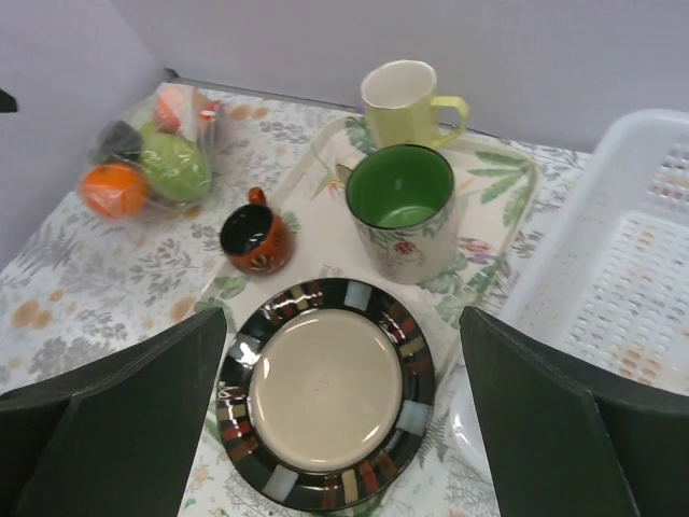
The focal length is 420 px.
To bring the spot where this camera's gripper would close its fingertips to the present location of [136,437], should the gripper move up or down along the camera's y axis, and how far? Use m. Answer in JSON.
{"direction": "down", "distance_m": 0.017}

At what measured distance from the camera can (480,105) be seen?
0.534 metres

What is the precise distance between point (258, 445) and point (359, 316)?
160 mm

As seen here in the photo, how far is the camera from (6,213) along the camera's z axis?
696mm

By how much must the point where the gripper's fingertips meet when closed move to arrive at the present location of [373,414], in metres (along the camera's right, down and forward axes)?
(0.028, 0.124, 0.251)

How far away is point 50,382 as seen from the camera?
0.083m

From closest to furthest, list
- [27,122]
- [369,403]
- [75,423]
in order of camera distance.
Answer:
1. [75,423]
2. [369,403]
3. [27,122]

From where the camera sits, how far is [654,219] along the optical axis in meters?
0.432

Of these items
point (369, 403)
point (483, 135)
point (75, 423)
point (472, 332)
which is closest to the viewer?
point (75, 423)

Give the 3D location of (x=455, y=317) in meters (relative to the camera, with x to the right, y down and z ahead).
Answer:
(0.114, 0.055, 0.434)

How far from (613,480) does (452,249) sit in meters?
0.386

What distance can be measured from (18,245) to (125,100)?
0.326 m

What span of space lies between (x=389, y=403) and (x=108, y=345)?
0.382 m

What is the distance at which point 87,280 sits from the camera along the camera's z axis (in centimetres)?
61.6

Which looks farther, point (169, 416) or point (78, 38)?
point (78, 38)

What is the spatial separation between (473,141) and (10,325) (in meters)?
0.705

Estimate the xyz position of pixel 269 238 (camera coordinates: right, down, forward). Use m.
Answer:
(-0.084, -0.028, 0.474)

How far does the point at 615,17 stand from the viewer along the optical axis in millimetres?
380

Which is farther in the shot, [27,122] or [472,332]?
[27,122]

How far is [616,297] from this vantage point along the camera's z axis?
405 mm

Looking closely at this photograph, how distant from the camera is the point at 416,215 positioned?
18.64 inches

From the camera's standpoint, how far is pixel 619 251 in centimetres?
42.5

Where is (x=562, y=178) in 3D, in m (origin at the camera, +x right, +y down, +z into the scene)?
(0.250, -0.098, 0.483)

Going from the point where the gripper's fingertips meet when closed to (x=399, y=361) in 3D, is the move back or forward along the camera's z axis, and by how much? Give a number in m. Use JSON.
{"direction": "forward", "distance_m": 0.261}

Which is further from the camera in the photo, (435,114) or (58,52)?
(58,52)

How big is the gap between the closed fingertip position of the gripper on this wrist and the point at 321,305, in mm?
314

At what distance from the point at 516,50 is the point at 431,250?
0.800ft
